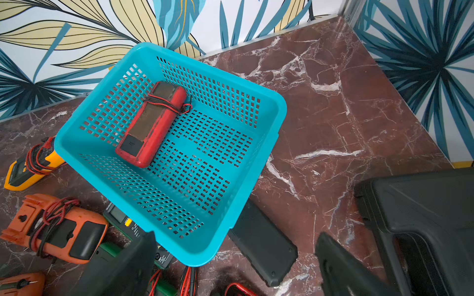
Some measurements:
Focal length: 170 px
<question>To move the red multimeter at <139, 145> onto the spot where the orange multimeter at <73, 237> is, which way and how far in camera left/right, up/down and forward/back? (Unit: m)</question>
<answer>left by 0.095 metres, then down by 0.157 metres, then back by 0.044 metres</answer>
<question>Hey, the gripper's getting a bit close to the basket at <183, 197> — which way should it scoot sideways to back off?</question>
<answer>right</answer>
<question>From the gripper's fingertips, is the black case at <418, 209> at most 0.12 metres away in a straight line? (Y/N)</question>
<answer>N</answer>
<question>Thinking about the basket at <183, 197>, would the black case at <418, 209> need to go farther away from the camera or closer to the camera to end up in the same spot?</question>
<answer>farther</answer>
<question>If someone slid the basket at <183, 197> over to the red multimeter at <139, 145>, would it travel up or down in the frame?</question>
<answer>up</answer>
